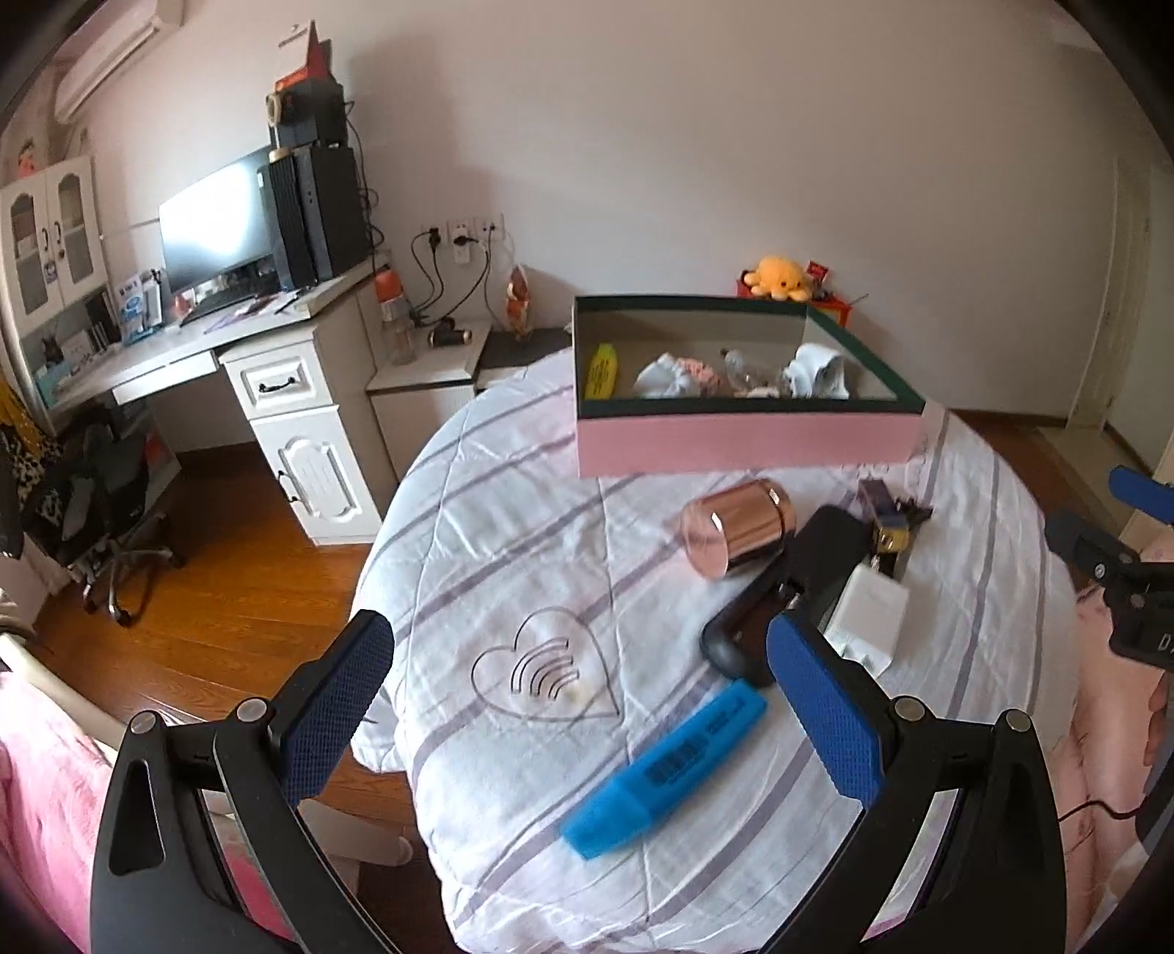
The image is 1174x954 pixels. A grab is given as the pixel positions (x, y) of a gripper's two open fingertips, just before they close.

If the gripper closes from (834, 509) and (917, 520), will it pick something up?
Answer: Yes

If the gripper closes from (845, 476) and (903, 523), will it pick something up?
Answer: No

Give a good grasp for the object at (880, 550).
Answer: [[847, 520], [911, 530]]

